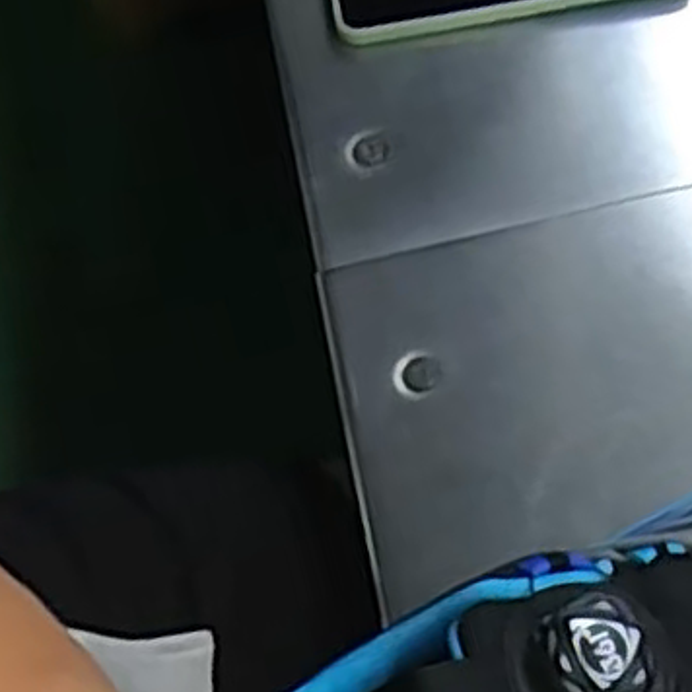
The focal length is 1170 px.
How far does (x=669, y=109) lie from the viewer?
1.592 feet

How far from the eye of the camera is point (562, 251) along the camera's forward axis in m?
0.46

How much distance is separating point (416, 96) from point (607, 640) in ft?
0.96

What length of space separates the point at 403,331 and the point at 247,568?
0.13 m

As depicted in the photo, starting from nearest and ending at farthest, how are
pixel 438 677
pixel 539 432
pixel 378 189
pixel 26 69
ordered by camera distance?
pixel 438 677 < pixel 539 432 < pixel 378 189 < pixel 26 69

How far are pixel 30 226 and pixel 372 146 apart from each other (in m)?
1.17

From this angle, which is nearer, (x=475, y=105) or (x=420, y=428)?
(x=420, y=428)

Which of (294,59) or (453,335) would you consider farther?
(294,59)

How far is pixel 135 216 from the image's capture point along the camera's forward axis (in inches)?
60.94

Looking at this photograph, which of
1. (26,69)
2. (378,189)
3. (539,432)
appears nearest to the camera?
(539,432)

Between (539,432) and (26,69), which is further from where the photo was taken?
(26,69)

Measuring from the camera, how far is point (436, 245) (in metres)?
0.47

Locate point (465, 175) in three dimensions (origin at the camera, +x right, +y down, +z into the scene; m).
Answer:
(0.050, -0.072, 0.486)

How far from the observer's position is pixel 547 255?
46.1 cm

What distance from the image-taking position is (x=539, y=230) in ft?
1.53

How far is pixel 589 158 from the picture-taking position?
481mm

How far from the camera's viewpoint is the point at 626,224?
46.3 cm

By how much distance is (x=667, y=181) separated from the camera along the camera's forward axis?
470 millimetres

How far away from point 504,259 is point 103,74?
107.7 cm

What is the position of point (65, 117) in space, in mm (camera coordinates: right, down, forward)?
(-349, -287, 1487)

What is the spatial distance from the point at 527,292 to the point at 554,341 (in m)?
0.02

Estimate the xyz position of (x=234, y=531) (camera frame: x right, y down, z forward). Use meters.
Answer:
(-0.046, 0.078, 0.508)
